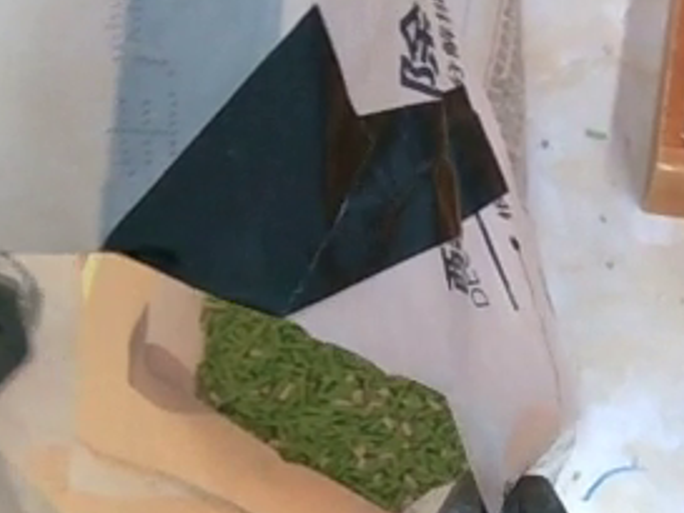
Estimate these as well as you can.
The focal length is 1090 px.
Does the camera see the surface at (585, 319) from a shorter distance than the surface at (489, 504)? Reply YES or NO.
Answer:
NO
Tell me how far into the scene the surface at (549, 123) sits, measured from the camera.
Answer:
34.6 cm
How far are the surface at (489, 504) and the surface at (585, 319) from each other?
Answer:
21.3 cm
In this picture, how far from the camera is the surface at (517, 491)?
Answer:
13.0 cm
